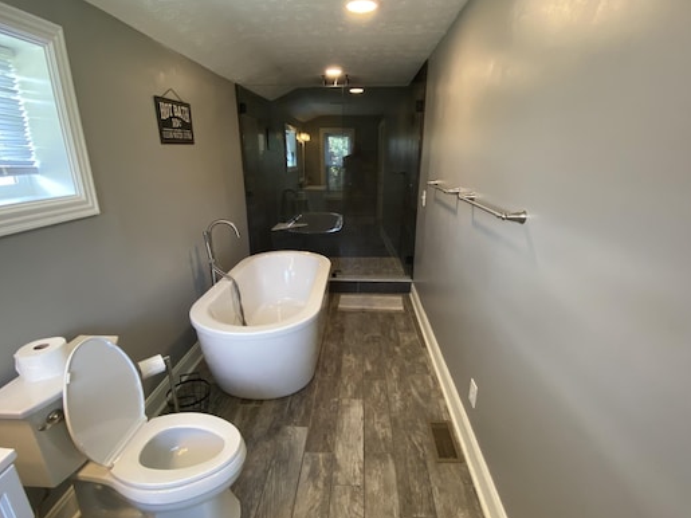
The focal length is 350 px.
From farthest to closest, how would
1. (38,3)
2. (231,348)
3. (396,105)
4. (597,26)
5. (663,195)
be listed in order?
1. (396,105)
2. (231,348)
3. (38,3)
4. (597,26)
5. (663,195)

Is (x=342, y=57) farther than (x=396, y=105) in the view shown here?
No

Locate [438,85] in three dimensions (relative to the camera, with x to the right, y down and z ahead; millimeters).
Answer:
(700, -1311, 2718)

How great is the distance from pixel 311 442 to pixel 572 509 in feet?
4.29

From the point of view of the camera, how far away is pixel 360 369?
2577 millimetres

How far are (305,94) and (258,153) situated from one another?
38.0 inches

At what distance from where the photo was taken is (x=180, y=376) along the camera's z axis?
7.92 ft

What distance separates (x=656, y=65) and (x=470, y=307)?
1.32m

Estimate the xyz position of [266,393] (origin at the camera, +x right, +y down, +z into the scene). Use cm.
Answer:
(-51, 86, 222)

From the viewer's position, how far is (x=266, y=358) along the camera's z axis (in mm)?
2079

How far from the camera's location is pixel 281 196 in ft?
14.5

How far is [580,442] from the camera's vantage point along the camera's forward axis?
91 cm

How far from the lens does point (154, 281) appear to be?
217 centimetres

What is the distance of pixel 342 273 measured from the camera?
4.23 metres

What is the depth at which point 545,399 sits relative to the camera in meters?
1.08

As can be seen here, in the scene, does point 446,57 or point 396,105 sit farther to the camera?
point 396,105

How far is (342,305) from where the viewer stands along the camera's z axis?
369 cm

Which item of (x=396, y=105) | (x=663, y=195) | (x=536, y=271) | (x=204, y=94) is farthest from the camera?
(x=396, y=105)

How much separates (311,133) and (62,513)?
4.03m

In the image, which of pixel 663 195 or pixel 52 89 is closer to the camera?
pixel 663 195

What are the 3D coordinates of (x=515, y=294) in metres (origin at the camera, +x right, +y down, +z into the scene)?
(0.62, 0.13, 1.29)

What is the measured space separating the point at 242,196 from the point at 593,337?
3.38m

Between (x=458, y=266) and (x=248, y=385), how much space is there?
1.47 m
